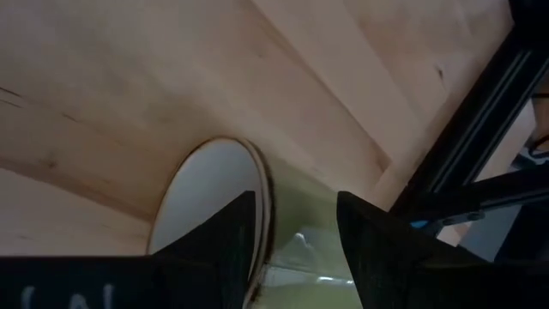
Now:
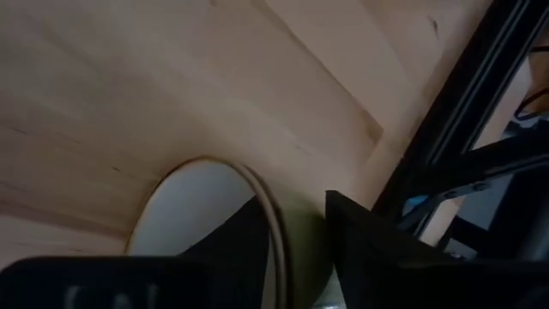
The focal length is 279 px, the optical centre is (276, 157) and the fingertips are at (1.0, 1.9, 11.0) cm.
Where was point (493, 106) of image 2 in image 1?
[493, 146]
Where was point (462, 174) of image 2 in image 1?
[459, 204]
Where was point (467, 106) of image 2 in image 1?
[469, 143]
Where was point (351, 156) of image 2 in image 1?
[360, 181]
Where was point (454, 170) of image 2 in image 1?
[452, 200]
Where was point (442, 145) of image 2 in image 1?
[444, 177]
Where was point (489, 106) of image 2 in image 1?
[489, 146]
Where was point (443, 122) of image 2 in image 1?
[446, 156]
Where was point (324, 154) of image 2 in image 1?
[337, 177]
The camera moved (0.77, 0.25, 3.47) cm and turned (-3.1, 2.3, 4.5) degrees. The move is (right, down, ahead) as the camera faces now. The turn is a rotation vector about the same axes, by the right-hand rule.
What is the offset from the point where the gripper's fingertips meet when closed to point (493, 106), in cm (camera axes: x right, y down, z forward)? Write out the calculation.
In image 1: (493, 146)
Lens distortion: small
With the camera's turn undone = (493, 146) rotated by (3.1, -2.3, -4.5) degrees = (475, 115)
Parallax in x = 475 - 493 = -18 px
Pixels from centre = 475 - 276 = 199 px
Depth = (focal length * move right - pixels from centre * move ahead) / parallax = (279 * 0.77 - 199 * 3.47) / (-18) = (214.83 - 690.53) / (-18) = -475.7 / (-18) = 26.4 cm
Right of the camera ≈ 20.9 cm
Down from the camera ≈ -5.0 cm
Offset = (right, down, depth) - fingertips = (20.9, -5.0, 26.4) - (1.0, 1.9, 11.0) = (19.9, -6.9, 15.4) cm
Would the fingertips close on that exact spot? no
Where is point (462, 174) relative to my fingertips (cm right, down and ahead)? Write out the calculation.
In image 1: (459, 204)
Lens distortion: small
With the camera's turn undone = (459, 204) rotated by (3.1, -2.3, -4.5) degrees = (445, 174)
Parallax in x = 445 - 462 = -17 px
Pixels from centre = 445 - 276 = 169 px
Depth = (focal length * move right - pixels from centre * move ahead) / parallax = (279 * 0.77 - 169 * 3.47) / (-17) = (214.83 - 586.43) / (-17) = -371.6 / (-17) = 21.9 cm
Right of the camera ≈ 14.8 cm
Down from the camera ≈ 1.3 cm
Offset = (right, down, depth) - fingertips = (14.8, 1.3, 21.9) - (1.0, 1.9, 11.0) = (13.8, -0.6, 10.9) cm
Would the fingertips close on that exact spot? no
